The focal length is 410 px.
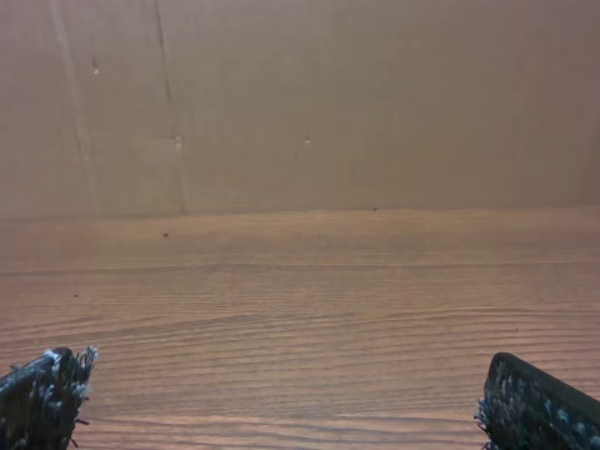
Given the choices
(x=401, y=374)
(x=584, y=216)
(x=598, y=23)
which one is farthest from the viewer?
(x=584, y=216)

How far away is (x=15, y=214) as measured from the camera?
650mm

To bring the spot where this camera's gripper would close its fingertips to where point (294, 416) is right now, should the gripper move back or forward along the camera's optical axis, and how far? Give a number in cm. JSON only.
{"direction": "forward", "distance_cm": 20.8}

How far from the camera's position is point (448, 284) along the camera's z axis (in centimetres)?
45.4

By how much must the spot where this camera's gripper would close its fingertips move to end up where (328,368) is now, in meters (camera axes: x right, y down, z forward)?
(0.026, 0.087, 0.251)

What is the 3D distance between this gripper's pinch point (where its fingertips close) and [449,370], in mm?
290

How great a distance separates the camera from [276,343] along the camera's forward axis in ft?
1.234

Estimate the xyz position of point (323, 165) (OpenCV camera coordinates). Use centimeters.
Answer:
(3.5, -9.1, 62.0)

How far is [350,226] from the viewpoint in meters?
0.593

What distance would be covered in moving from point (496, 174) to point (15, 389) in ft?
2.189

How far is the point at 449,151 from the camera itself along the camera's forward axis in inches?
24.09

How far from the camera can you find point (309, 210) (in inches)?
25.53

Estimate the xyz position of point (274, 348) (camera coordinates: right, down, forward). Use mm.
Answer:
(-23, 112, 369)

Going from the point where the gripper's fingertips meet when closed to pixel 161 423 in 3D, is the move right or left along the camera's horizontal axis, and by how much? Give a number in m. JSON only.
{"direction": "left", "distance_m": 0.101}

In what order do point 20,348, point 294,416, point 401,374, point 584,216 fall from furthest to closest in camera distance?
point 584,216, point 20,348, point 401,374, point 294,416

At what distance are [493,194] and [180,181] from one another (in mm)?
489

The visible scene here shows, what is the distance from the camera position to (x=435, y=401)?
31.2cm

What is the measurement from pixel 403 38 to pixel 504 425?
55.4cm

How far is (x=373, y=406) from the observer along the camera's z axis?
31.0cm

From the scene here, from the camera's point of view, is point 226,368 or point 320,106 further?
point 320,106

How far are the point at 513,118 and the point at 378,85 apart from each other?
0.204 metres

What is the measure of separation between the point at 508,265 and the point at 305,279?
0.794 ft

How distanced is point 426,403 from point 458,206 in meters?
0.405

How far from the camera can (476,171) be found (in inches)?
24.60

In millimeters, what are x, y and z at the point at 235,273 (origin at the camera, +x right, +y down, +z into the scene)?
(-77, 58, 486)

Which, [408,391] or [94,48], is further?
[94,48]

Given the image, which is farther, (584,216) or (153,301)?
(584,216)
